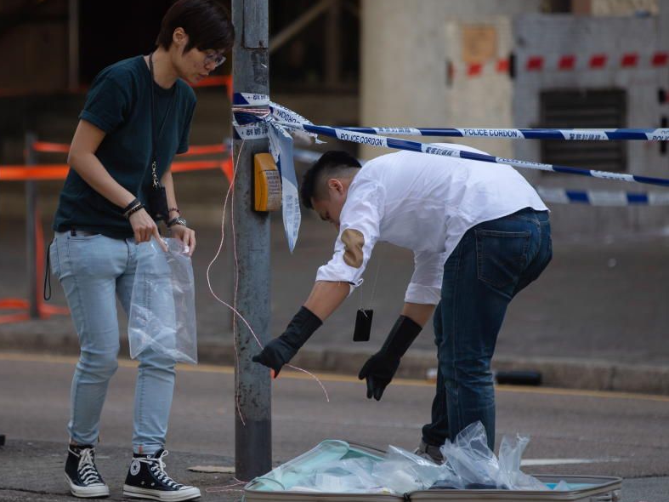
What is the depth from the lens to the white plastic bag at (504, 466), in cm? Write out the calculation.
Edges: (443, 447), (547, 488)
Physical size across the line of sight ~ 39.7 cm
Size in pixels = sqrt((547 - 443)**2 + (488 - 447)**2) = 112 px
Focal length ~ 3030 px
Distance from the camera = focal length * physical size / size in pixels = 3030 * 39.7 / 112 = 1074.0 cm
